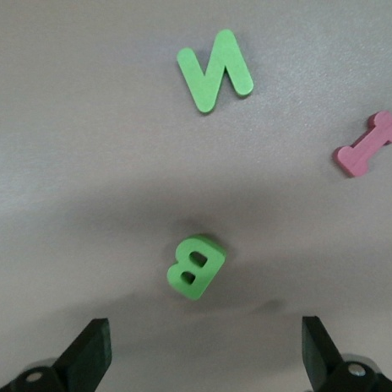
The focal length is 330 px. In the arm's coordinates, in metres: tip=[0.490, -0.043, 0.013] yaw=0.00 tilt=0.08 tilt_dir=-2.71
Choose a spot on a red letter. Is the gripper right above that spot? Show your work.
Red letter: at (368, 143)
Spot straight below the gripper: (211, 305)
Gap right in the image ≈ 0.079 m
Gap up in the image ≈ 0.088 m
Image right, in the arm's axes = (cos(yaw), sin(yaw)) = (cos(0.00), sin(0.00)) = (1.000, 0.000)
Image up, in the arm's axes = (-sin(yaw), cos(yaw)) = (0.000, 1.000)
Move = gap right × image right + gap up × image up = 0.079 × (1.000, 0.000) + 0.088 × (0.000, 1.000) = (0.079, 0.088) m
New position = tip + move = (0.490, -0.043) + (0.079, 0.088) = (0.569, 0.045) m
Distance to move = √(0.079² + 0.088²) = 0.118 m
Lined up (within 0.02 m)? 0.118 ≥ 0.02, so no
